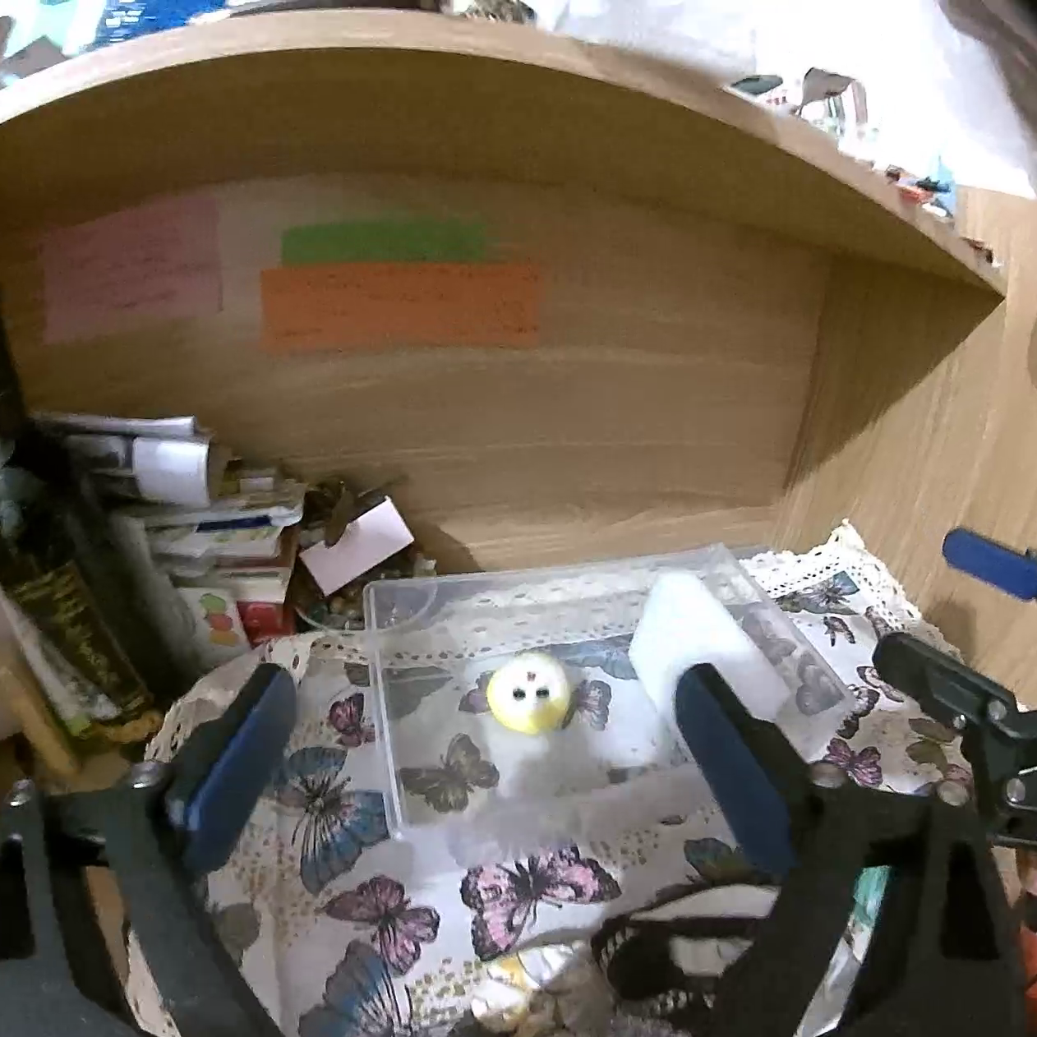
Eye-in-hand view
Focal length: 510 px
Question: Quick one: depth of the yellow ball, in centimeters? No need to be exact.
Answer: 28

Question: How wide do my fingers need to spread to hold the yellow ball, in centimeters? No need to be exact.
Answer: 5

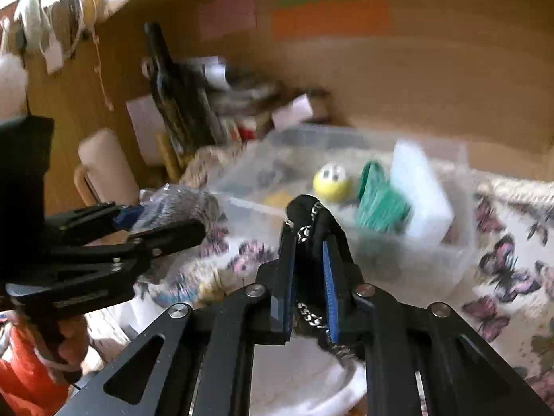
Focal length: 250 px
Question: Quick one: depth of the yellow ball, in centimeters? No need to be exact.
Answer: 29

